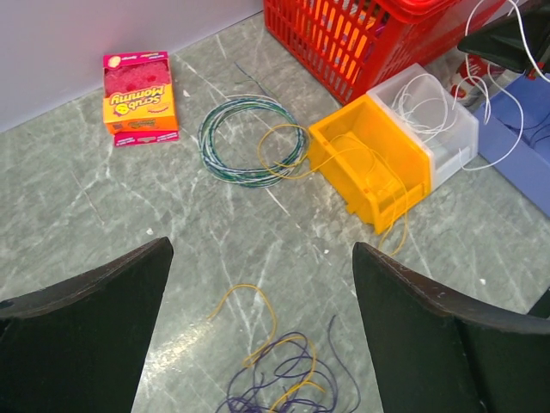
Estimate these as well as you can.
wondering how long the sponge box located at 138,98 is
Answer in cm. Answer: 15.2 cm
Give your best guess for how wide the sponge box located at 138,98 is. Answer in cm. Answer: 10.6 cm
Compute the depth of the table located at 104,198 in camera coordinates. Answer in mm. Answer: 494 mm
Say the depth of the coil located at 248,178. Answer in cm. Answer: 52.7 cm
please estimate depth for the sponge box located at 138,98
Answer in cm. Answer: 51.9 cm
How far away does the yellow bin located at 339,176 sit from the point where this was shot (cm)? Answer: 50.0 cm
